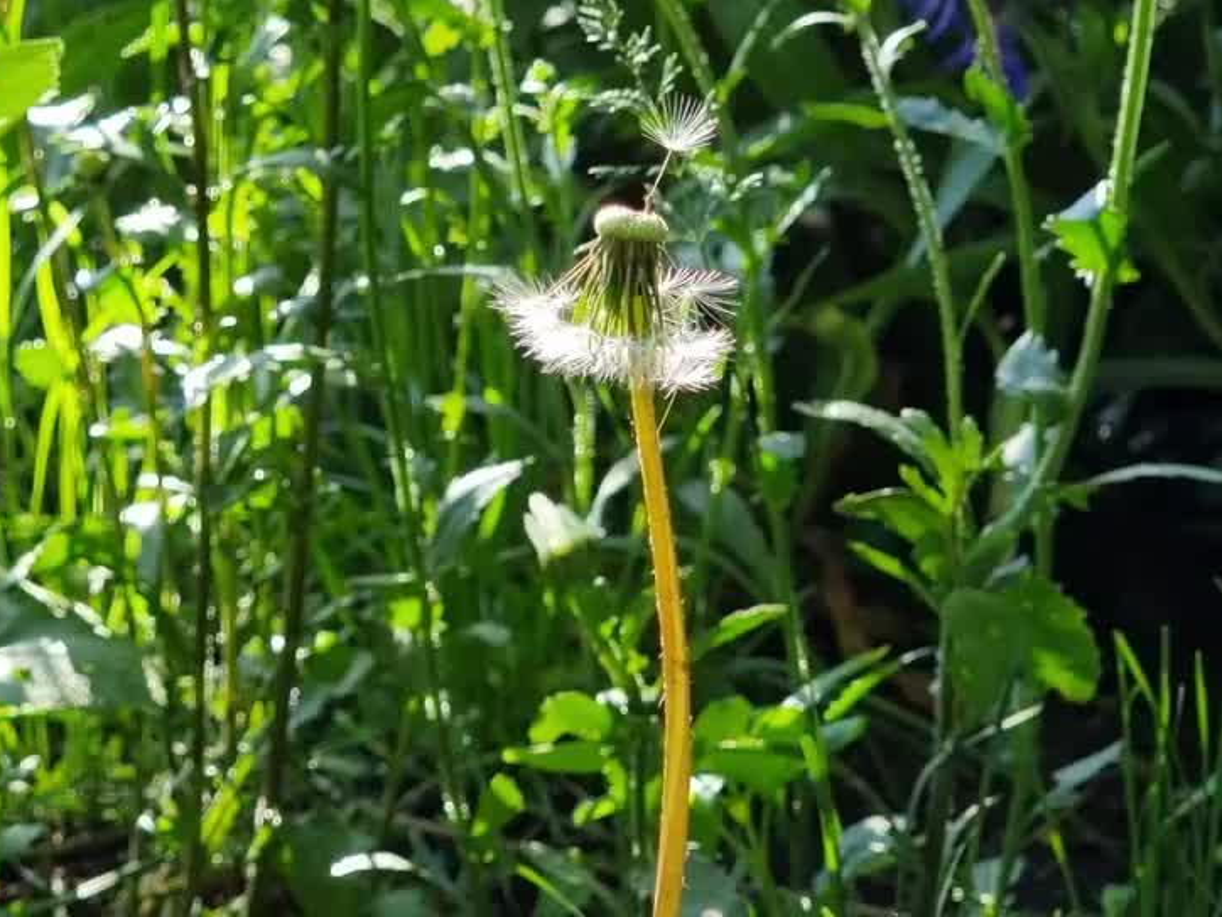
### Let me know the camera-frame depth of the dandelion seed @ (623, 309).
I'd say 57.1 centimetres.

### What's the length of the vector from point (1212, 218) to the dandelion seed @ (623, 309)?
Roughly 46.7 centimetres.

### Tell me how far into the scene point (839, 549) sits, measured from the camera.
Close to 102.7 centimetres.

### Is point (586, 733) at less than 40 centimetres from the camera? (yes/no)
no

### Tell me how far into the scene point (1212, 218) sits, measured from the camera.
It's about 100.0 centimetres away.

